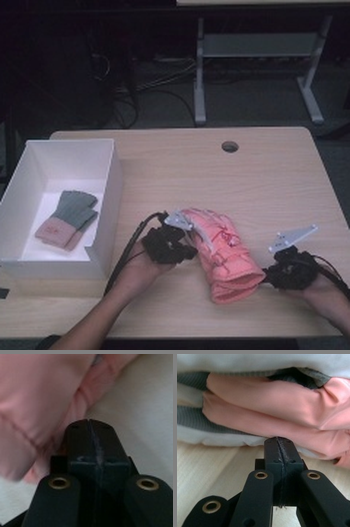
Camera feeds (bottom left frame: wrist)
Depth of the spot at pixel 96,399 from the viewer (cm)? Reply in plain English. 12.0 cm from the camera.
So how far is the spot at pixel 151,449 from the spot at pixel 101,465 (cm)? Reply in plain English. Estimated: 5.5 cm.
In this picture, how far from the camera is the spot at pixel 101,465 (cm)? Reply in plain English. 7.3 cm or so.
Who's closer to the camera, the spot at pixel 75,478 or the spot at pixel 108,371? Reply in plain English. The spot at pixel 75,478 is in front.
How far into the scene is the spot at pixel 88,451, counting from the camera (cm)? Reply in plain English. About 7.8 cm from the camera.
Is the spot at pixel 151,449 more than 9 cm from where the picture was taken? yes
How far apart, point to point, are the spot at pixel 88,451 and the spot at pixel 108,371 (cm)? Reply in plain English. roughly 5.6 cm
What depth would a depth sensor at the camera report for the spot at pixel 141,454 (cm)? Reply in plain English. 12.2 cm, roughly.
